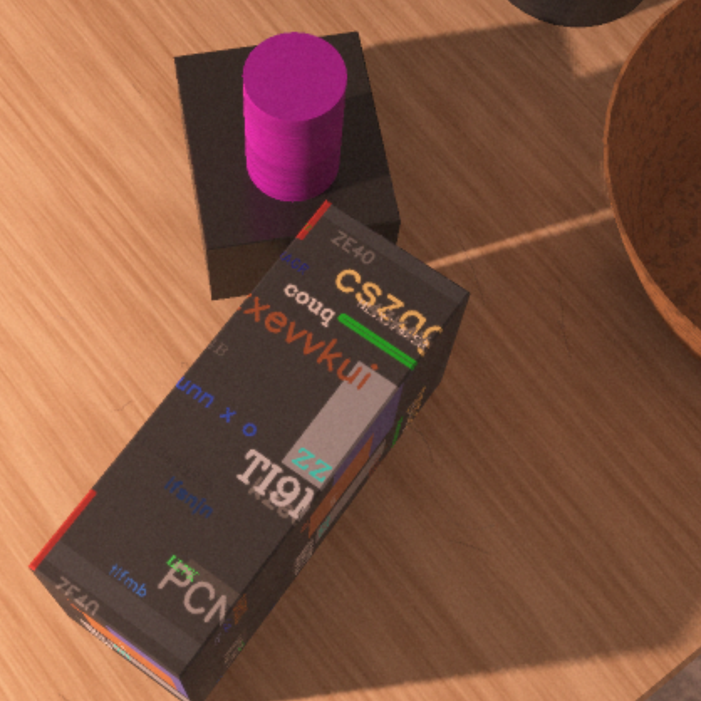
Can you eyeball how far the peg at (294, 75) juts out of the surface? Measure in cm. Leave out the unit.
5
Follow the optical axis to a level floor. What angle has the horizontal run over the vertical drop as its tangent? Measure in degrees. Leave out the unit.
23
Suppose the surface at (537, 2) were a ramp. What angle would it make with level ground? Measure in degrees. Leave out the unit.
90
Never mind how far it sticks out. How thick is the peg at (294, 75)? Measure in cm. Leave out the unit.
3
